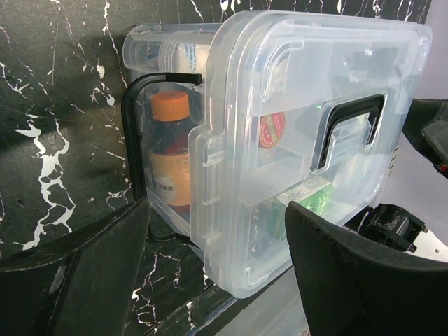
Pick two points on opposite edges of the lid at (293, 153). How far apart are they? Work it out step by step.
Physical size: about 16.3 cm
Edges: (262, 286), (327, 15)
Size in the image = sqrt((327 - 262)^2 + (286 - 15)^2) = 279 px
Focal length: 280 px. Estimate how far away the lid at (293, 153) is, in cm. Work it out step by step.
Distance = focal length * physical size / size in the image = 280 * 16.3 / 279 = 16.4 cm
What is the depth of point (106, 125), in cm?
21.0
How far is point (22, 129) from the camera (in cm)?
17.6
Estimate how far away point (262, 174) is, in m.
0.140
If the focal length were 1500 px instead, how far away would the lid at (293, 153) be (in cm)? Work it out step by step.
Distance = focal length * physical size / size in the image = 1500 * 16.3 / 279 = 87.6 cm
